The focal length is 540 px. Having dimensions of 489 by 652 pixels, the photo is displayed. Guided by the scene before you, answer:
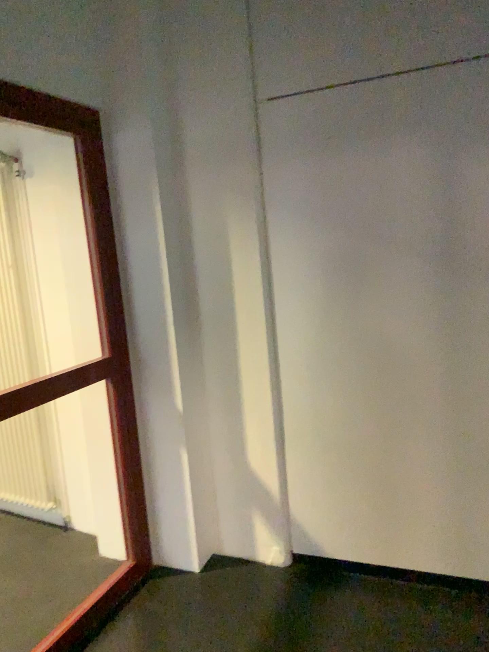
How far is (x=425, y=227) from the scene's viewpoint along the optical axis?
84.4 inches

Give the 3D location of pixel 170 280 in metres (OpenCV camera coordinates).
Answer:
(-0.34, -0.18, 2.53)

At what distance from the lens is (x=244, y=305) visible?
8.11 feet

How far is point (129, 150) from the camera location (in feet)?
7.81

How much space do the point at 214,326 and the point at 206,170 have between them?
71 centimetres

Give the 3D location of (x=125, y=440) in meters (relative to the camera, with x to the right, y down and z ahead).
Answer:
(-0.57, 0.58, 2.58)

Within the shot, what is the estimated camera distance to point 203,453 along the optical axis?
2.64 m

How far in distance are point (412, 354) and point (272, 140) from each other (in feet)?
3.56

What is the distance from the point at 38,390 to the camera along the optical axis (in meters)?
2.06

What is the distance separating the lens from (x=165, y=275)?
2.51 metres

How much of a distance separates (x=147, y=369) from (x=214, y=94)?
1.28 metres

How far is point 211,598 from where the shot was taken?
7.84 ft

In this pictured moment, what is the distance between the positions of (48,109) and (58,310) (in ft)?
3.68

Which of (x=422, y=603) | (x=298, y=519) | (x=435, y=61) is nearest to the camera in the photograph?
(x=435, y=61)

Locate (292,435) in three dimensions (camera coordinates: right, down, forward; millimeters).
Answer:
(229, 541, 2506)

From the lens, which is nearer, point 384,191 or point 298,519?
point 384,191

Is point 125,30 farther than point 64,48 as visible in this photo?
Yes

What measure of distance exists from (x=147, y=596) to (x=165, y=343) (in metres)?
1.14

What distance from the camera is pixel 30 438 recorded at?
10.3ft

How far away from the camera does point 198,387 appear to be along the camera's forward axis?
2.59 m

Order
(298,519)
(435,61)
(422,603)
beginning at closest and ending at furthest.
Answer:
(435,61) < (422,603) < (298,519)

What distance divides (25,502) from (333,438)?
78.8 inches

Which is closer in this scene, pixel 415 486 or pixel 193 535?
pixel 415 486
